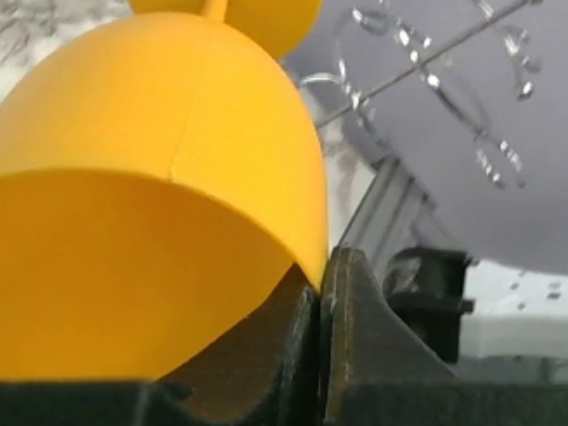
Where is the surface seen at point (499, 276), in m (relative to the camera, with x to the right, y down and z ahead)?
(0.167, 0.049, 0.513)

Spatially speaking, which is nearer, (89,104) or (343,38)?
(89,104)

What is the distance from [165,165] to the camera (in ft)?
0.36

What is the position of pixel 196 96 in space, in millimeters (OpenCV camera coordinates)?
(-16, -22, 127)

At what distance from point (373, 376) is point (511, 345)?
45.1 cm

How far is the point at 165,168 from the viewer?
110mm

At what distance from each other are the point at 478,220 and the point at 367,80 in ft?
0.74

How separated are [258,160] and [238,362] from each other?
4.9 centimetres

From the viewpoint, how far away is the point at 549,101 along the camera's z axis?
71.4 cm

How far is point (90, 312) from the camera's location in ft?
0.49

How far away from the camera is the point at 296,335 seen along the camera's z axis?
9.6cm

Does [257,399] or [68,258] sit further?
[68,258]

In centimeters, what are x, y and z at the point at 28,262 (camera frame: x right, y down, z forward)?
(-5.1, 1.0, 14.3)

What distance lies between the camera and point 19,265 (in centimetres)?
14.2

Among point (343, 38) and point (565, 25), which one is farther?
point (343, 38)

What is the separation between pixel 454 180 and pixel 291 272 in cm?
72.2

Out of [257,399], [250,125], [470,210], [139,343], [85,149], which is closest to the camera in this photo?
[257,399]

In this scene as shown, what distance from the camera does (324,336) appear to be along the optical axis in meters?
0.09

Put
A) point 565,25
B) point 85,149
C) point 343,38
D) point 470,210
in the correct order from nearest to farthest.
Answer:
point 85,149 < point 565,25 < point 343,38 < point 470,210

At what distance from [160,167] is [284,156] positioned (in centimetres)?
3.1

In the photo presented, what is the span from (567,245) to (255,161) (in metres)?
0.76

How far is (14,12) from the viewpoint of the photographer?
0.52 m

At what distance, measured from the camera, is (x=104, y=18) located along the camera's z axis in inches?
22.86
